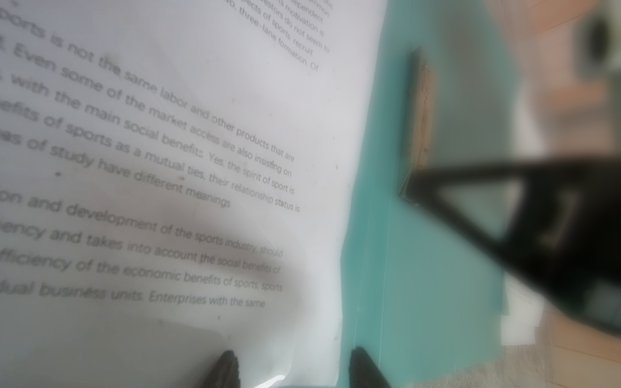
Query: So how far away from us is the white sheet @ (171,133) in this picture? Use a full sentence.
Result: Seen from the camera, the white sheet @ (171,133) lies at a depth of 8.5 cm.
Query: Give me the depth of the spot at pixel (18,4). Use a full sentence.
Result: Measured from the camera, the spot at pixel (18,4) is 6.3 cm away.
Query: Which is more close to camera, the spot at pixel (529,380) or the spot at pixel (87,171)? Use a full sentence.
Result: Between the spot at pixel (87,171) and the spot at pixel (529,380), the nearer to the camera turns out to be the spot at pixel (87,171).
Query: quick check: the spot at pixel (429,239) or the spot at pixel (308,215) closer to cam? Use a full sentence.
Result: Depth-wise, of the spot at pixel (429,239) and the spot at pixel (308,215), the nearer is the spot at pixel (308,215).
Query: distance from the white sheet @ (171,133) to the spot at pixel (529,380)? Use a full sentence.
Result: The white sheet @ (171,133) and the spot at pixel (529,380) sit about 57.1 cm from each other.
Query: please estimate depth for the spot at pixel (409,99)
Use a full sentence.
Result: The range from the camera to the spot at pixel (409,99) is 18.8 cm.
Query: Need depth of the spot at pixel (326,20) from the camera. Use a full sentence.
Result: The spot at pixel (326,20) lies at roughly 13.8 cm from the camera.
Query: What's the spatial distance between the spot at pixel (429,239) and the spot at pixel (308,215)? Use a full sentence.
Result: The straight-line distance between the spot at pixel (429,239) and the spot at pixel (308,215) is 11.6 cm.
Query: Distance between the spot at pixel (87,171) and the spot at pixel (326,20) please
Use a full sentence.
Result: distance from the spot at pixel (87,171) to the spot at pixel (326,20) is roughly 12.1 cm
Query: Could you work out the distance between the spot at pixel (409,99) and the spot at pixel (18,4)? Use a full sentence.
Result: The distance separating the spot at pixel (409,99) and the spot at pixel (18,4) is roughly 18.4 cm.
